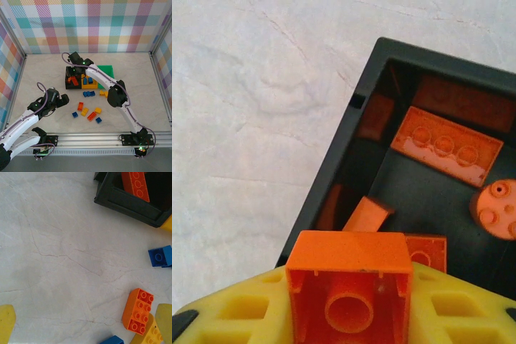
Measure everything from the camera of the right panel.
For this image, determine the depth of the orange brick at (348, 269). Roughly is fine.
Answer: From the lens, the orange brick at (348, 269) is about 7 centimetres away.
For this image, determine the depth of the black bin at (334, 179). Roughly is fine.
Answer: From the lens, the black bin at (334, 179) is about 14 centimetres away.
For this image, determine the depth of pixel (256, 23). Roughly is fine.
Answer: From the lens, pixel (256, 23) is about 27 centimetres away.
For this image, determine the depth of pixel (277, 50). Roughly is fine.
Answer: From the lens, pixel (277, 50) is about 25 centimetres away.
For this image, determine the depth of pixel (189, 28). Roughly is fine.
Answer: From the lens, pixel (189, 28) is about 29 centimetres away.
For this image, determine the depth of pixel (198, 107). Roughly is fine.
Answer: From the lens, pixel (198, 107) is about 28 centimetres away.
